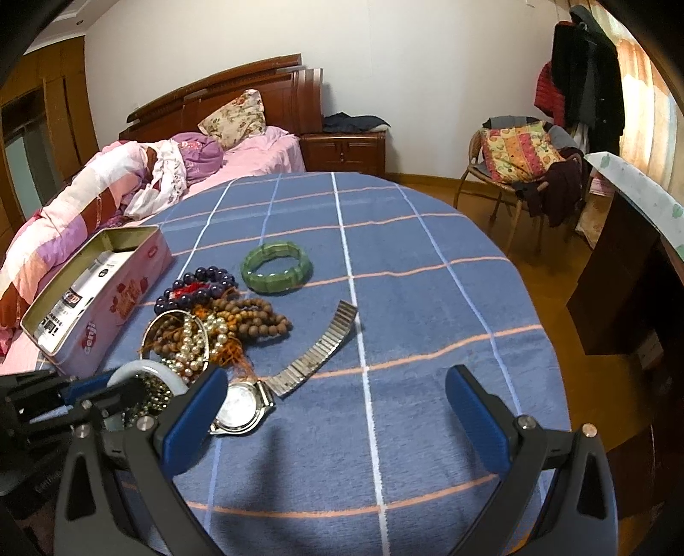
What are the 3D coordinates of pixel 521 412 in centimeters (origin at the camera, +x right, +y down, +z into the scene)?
(11.4, 7.3, 11.7)

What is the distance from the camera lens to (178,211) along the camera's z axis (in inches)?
14.50

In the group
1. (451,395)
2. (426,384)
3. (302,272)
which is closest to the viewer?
(451,395)

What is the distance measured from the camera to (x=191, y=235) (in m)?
0.32

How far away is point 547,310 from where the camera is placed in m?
0.91

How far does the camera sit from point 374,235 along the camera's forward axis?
0.903 feet

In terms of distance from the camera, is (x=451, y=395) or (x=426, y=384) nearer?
(x=451, y=395)

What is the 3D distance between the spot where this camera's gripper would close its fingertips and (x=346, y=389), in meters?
0.04

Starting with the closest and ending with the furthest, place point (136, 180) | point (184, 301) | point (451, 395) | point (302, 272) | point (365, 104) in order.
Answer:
point (451, 395) < point (184, 301) < point (302, 272) < point (136, 180) < point (365, 104)

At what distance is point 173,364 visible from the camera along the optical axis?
159mm

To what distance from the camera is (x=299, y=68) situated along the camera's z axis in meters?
1.32

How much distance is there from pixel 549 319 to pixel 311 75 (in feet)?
6.36

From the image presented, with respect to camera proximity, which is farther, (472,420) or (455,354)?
(455,354)

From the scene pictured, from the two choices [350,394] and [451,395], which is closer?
[451,395]

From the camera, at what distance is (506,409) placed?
0.07 meters

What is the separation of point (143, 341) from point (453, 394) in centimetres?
21.1

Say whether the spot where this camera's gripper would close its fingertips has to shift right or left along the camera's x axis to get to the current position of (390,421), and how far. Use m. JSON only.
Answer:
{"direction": "right", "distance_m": 0.032}

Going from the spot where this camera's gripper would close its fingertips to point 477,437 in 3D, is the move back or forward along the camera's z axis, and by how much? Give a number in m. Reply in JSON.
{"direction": "back", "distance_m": 0.059}

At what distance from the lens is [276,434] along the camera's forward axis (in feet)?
0.44

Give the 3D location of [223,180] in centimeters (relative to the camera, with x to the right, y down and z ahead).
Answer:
(-46.4, -47.6, 97.3)

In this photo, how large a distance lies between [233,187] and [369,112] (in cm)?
168.6

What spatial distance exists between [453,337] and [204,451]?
0.18 metres

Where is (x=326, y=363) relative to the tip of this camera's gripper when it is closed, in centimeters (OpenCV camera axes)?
(-0.5, 1.1, 4.2)

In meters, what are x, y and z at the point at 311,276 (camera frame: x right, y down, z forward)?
(-0.019, -0.014, 0.238)

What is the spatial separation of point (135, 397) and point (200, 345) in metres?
0.07

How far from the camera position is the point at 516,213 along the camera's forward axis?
0.90 m

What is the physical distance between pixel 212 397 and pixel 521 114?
7.829 ft
